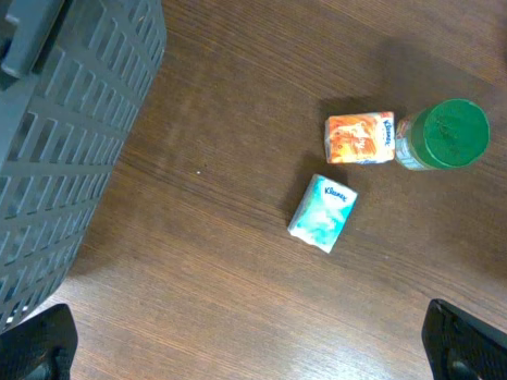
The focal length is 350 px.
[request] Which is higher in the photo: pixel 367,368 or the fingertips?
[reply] The fingertips are higher in the photo.
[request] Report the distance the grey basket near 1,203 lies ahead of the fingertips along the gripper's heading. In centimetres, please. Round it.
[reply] 10 cm.
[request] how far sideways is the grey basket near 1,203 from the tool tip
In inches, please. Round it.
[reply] It's 5 in to the left.
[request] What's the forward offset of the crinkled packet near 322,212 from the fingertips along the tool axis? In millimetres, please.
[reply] About 272 mm, forward only.
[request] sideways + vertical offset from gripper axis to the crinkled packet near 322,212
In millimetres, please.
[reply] The gripper should go 77 mm to the right and 116 mm down.
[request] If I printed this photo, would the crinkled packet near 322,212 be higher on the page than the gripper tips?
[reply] Yes.
